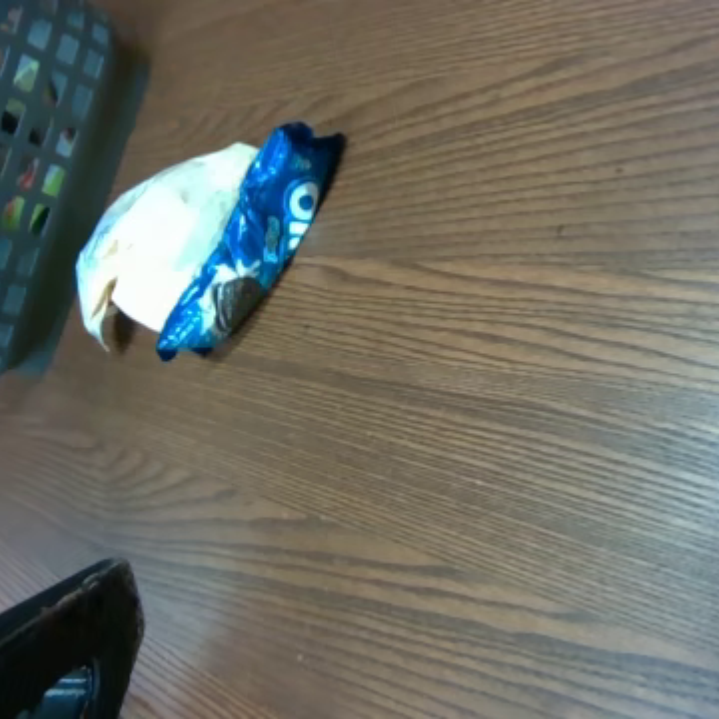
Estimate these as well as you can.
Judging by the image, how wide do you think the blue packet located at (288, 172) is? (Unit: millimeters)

Approximately 44 mm.

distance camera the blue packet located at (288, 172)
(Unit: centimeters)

About 41.6 cm.

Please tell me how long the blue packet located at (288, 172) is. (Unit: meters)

It comes to about 0.166 m.

